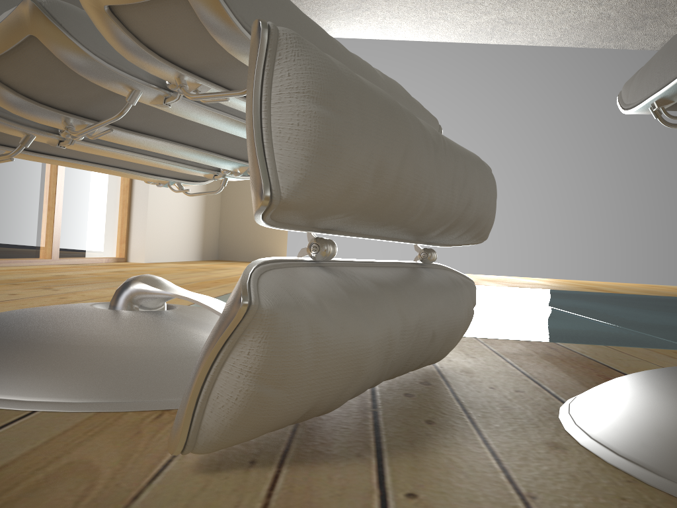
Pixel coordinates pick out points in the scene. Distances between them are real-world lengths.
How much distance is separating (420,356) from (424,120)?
1.13 feet

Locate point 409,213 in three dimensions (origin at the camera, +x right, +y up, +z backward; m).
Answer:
(0.06, 0.02, -0.53)

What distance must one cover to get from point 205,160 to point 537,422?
54 cm

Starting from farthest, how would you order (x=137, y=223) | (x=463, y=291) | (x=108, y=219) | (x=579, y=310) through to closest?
1. (x=137, y=223)
2. (x=108, y=219)
3. (x=579, y=310)
4. (x=463, y=291)

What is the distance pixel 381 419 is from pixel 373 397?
0.08 m

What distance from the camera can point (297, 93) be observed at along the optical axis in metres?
0.37

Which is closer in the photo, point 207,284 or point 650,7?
point 207,284

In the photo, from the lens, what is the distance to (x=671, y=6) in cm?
509

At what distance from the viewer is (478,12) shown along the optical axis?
5.44 m

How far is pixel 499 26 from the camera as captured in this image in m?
5.75

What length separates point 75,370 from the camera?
0.56m

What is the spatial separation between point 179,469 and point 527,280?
195 inches

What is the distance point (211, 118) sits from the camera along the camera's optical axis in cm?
67

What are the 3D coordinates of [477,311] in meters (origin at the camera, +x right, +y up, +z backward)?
(0.42, -0.22, -1.76)

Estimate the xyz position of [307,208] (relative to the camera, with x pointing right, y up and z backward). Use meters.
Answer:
(-0.02, 0.02, -0.39)

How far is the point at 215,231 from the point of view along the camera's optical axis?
6.12 m

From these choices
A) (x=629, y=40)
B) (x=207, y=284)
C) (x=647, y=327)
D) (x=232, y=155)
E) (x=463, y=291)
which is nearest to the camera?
(x=463, y=291)

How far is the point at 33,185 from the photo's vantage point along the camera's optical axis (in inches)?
118

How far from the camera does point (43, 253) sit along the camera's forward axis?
311 cm

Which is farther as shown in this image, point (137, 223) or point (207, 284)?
point (137, 223)

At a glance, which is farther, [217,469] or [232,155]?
[232,155]

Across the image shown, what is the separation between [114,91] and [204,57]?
0.12 meters

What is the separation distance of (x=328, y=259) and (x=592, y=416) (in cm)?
28
